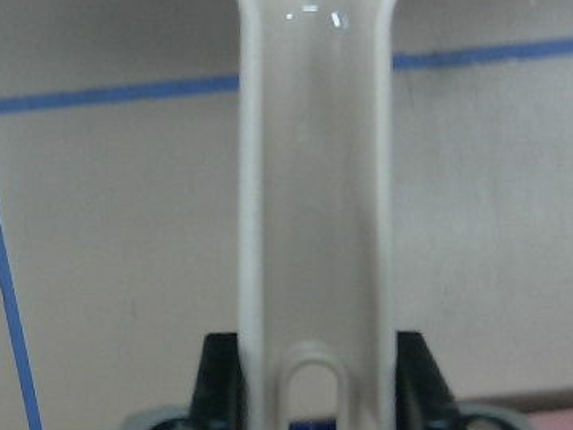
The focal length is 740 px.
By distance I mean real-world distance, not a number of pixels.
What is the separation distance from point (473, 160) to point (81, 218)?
0.26 metres

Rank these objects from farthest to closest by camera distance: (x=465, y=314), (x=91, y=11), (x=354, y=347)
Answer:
(x=465, y=314) → (x=91, y=11) → (x=354, y=347)

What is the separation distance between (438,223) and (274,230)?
32.8cm

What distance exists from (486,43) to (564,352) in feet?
0.68

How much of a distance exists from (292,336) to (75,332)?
0.37 metres

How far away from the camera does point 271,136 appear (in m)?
0.16

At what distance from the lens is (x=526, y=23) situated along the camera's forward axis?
0.45 meters

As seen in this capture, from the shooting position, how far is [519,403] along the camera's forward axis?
498 mm

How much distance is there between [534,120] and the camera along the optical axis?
0.46m

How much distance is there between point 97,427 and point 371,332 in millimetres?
408

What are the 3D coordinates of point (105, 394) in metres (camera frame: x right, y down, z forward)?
(-0.125, 0.124, 0.506)

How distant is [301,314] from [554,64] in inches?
13.83

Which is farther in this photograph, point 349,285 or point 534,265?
point 534,265

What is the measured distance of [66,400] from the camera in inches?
20.01

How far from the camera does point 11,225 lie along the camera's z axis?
483 mm

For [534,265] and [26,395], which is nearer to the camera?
[534,265]

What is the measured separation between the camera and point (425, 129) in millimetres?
463

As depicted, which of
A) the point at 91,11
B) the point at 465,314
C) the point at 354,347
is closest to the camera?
the point at 354,347

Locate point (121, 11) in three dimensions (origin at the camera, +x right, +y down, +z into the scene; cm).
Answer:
(-10.2, -12.6, 45.4)

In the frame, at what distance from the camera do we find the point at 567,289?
480 mm

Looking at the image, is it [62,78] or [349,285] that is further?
[62,78]

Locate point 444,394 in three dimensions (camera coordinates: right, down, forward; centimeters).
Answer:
(2.7, 3.1, 12.7)

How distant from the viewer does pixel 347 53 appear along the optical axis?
0.16 m
